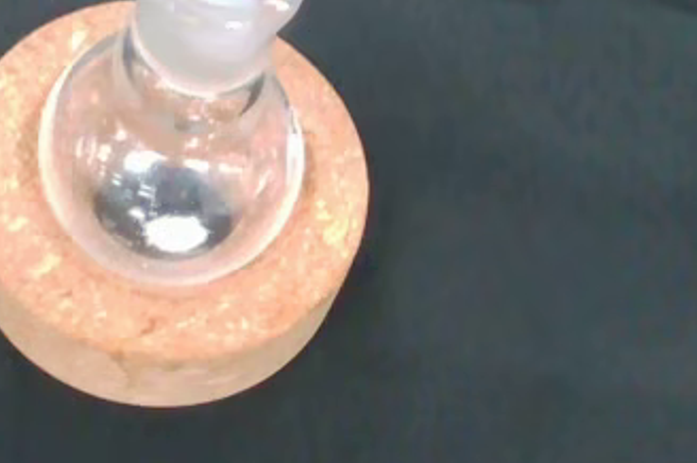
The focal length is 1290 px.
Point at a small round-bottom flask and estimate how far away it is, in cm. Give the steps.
Pixel: (171, 134)
Edges: (54, 90), (284, 93)
Size in pixels = √((284 - 54)² + (93 - 90)²) = 230 px
True size ≈ 4.2 cm
Depth = focal length × true size / size in pixels = 1290 × 4.2 / 230 = 23.6 cm
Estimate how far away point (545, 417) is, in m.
0.278
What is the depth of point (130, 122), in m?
0.225
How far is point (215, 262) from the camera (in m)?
0.243
